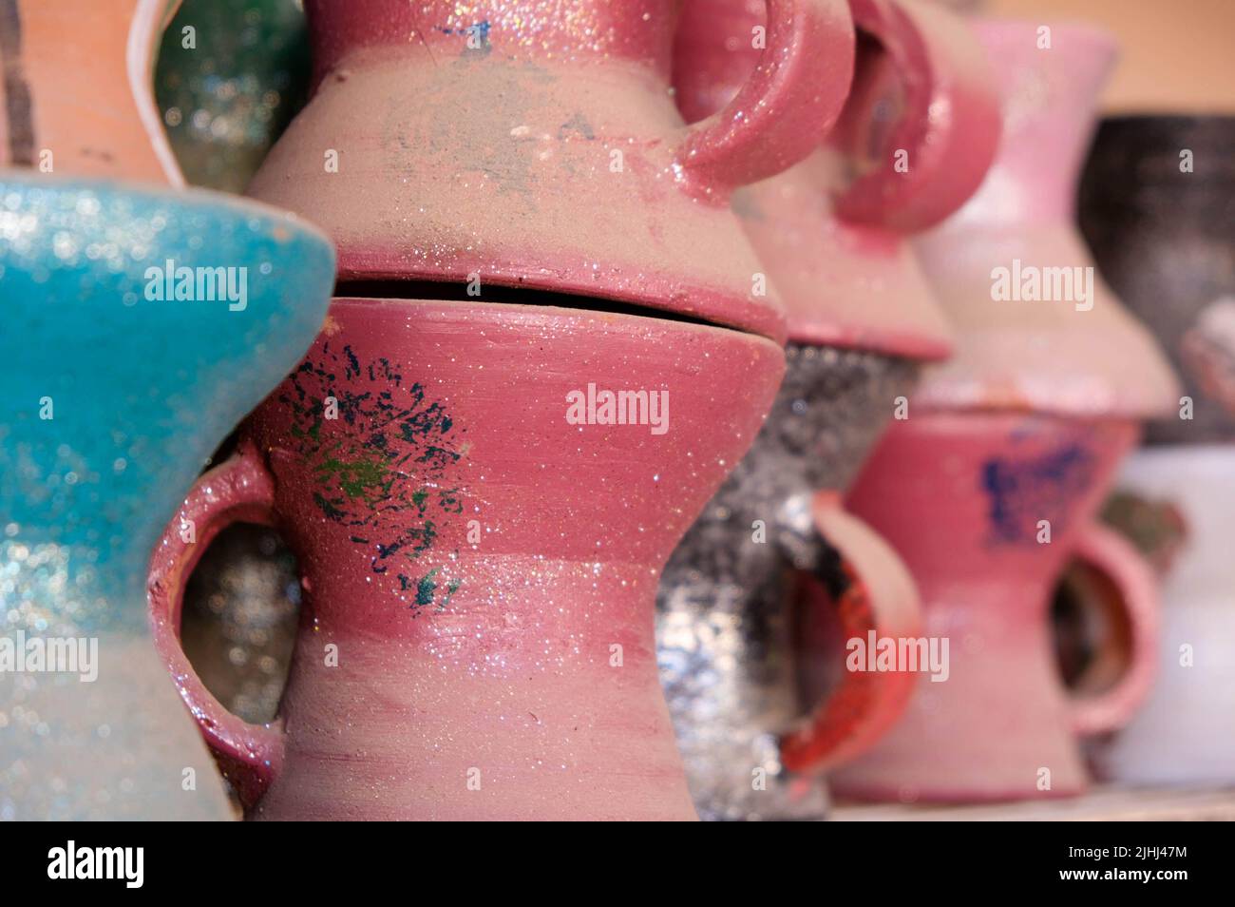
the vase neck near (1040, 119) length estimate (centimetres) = 5.0
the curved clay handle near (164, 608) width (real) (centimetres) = 2.7
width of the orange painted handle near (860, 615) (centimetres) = 2.2
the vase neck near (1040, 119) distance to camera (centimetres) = 65.4
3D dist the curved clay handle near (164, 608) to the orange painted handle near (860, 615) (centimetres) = 14.9
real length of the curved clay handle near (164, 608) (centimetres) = 6.1
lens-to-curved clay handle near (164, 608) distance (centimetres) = 46.0
